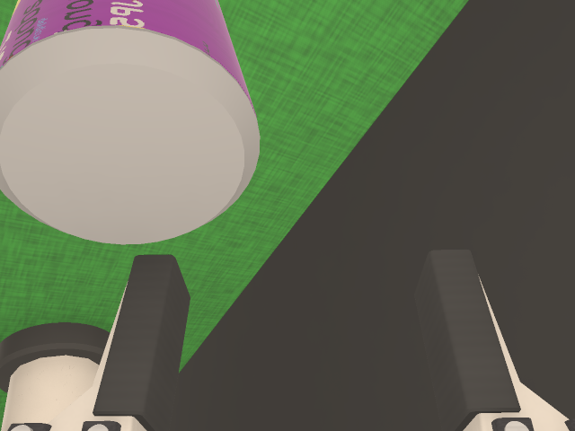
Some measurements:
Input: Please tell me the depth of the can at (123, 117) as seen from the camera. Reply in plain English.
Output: From the viewpoint of this photo, the can at (123, 117) is 0.082 metres away.
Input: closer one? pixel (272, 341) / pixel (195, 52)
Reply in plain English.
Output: Between pixel (272, 341) and pixel (195, 52), the lens is nearest to pixel (195, 52).
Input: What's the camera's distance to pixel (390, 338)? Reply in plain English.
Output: The picture puts pixel (390, 338) at a depth of 0.528 metres.
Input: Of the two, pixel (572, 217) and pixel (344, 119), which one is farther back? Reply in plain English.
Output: Given pixel (572, 217) and pixel (344, 119), the farther one from the lens is pixel (572, 217).
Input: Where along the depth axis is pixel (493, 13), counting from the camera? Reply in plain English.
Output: By my estimate, pixel (493, 13) is 0.500 metres from the camera.
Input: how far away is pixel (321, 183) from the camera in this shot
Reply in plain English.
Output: The distance between the camera and pixel (321, 183) comes out to 0.299 metres.
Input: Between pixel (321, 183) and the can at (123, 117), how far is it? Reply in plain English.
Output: The vector from the can at (123, 117) to pixel (321, 183) has a length of 0.224 metres.
